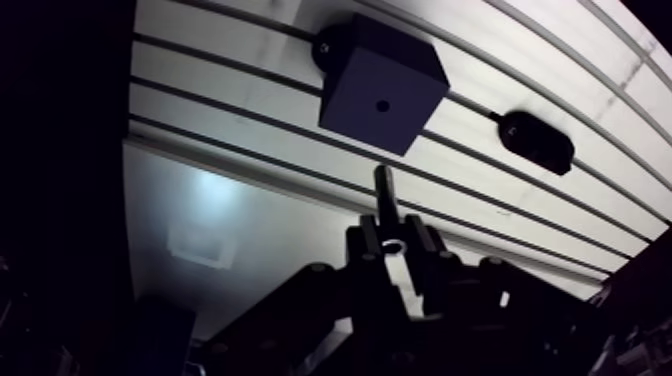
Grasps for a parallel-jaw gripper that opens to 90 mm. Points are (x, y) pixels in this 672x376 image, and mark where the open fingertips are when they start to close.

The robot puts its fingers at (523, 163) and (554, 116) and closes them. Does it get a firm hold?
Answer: Yes

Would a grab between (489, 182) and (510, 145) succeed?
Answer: No

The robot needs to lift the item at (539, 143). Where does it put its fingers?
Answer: [[530, 167], [553, 114]]

